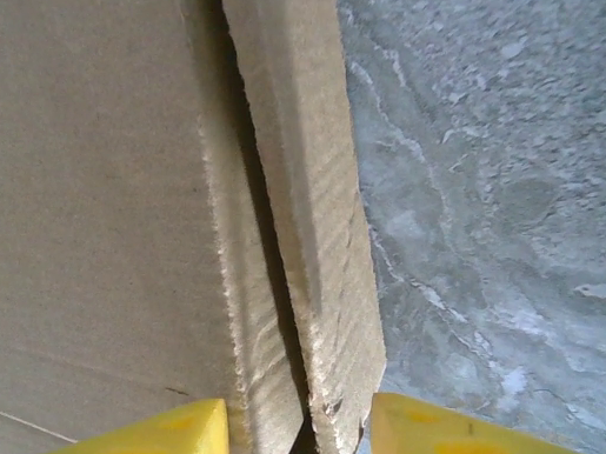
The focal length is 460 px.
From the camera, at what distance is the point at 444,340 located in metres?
0.128

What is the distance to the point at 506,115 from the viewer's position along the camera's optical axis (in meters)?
0.098

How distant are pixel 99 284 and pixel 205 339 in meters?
0.035

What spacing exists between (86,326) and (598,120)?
0.438ft

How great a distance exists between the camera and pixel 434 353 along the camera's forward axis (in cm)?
13.1

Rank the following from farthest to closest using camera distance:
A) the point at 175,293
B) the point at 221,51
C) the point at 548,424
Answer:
1. the point at 548,424
2. the point at 175,293
3. the point at 221,51

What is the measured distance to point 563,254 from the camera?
10.4 centimetres

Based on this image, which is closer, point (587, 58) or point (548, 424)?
point (587, 58)

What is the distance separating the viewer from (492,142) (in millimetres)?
102

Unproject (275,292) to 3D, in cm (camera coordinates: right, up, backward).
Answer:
(-0.6, -1.5, -10.2)

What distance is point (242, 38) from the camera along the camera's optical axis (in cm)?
7.7

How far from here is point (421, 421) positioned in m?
0.077

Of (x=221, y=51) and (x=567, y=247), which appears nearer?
(x=221, y=51)

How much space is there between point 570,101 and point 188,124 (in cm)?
7.4

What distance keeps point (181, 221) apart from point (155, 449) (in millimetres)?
43

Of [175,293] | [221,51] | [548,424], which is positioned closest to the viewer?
[221,51]

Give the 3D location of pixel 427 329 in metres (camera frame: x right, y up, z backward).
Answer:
(0.035, -0.029, -0.129)

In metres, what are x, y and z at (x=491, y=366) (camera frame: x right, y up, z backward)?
(0.051, -0.038, -0.125)

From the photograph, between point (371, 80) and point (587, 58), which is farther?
point (371, 80)

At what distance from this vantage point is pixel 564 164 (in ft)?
0.317

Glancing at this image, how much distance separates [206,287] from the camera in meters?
0.097

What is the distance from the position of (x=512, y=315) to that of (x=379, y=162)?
0.168 feet

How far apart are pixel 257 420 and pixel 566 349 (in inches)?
3.05
